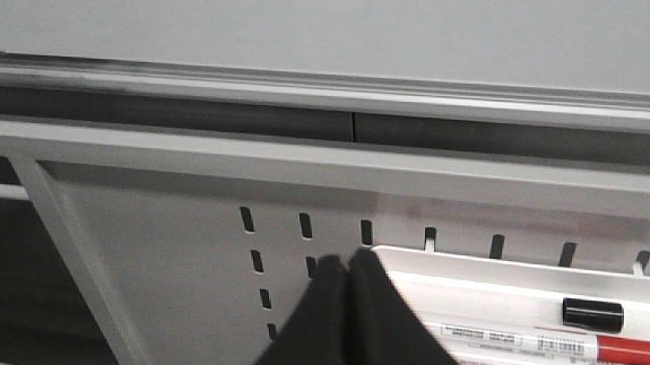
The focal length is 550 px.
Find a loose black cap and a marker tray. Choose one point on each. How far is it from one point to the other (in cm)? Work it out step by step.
Loose black cap: at (594, 313), depth ~ 32.4 cm
Marker tray: at (470, 267), depth ~ 34.7 cm
Difference in the image plane ~ 6.9 cm
Depth difference = 34.7 - 32.4 = 2.3 cm
Total distance = sqrt(difference in the image plane**2 + depth difference**2) = sqrt(6.9**2 + 2.3**2) = 7.3 cm
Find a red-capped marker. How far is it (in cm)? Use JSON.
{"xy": [549, 344], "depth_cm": 31.4}
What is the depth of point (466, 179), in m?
0.30
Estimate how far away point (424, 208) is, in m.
0.33
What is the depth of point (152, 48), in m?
0.28
